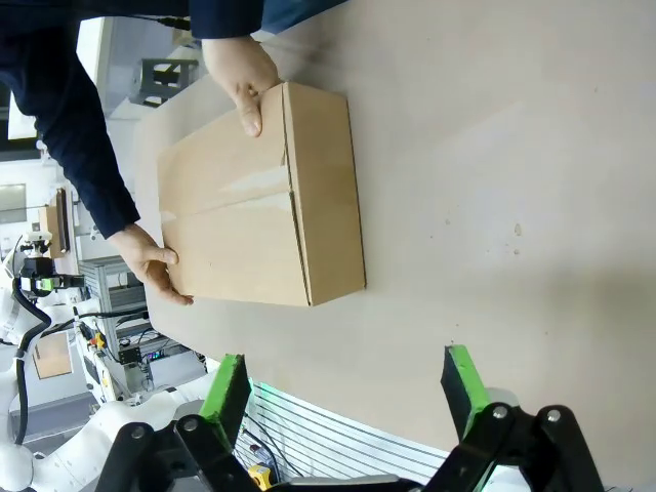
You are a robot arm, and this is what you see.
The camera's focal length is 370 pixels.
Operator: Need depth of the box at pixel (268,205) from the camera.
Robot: Approx. 0.403 m
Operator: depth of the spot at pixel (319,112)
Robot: Approx. 0.401 m
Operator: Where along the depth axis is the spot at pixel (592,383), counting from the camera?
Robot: Approx. 0.296 m
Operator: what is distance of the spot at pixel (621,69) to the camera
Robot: Approx. 0.238 m
